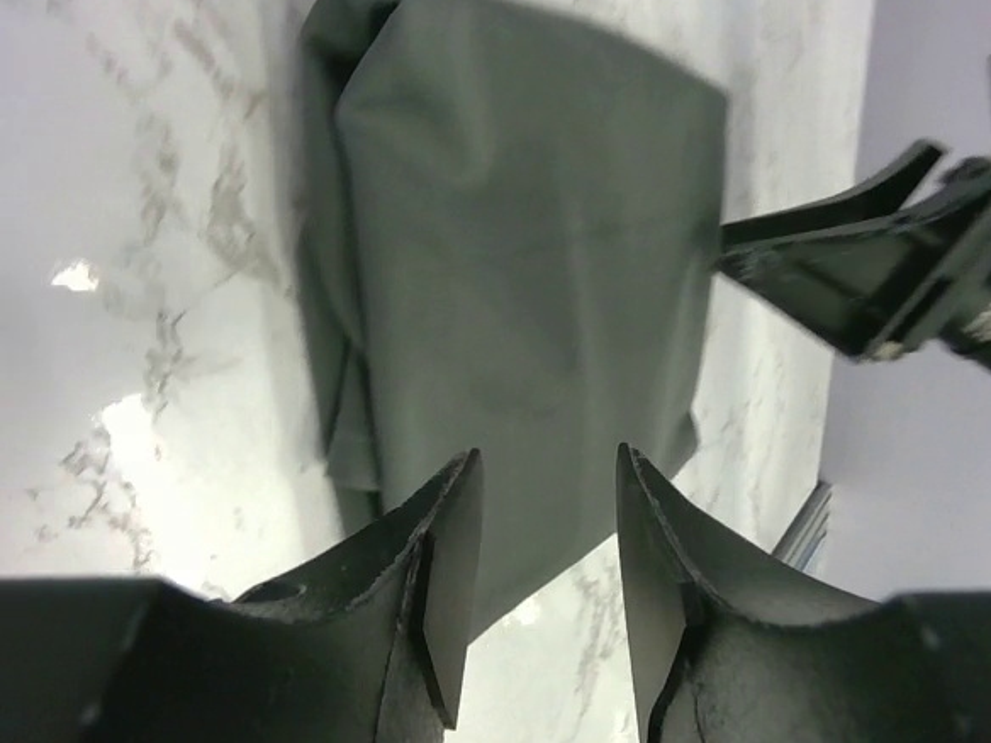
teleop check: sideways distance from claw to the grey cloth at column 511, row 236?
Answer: About 1.2 cm to the left.
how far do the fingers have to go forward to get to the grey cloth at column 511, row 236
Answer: 10.3 cm forward.
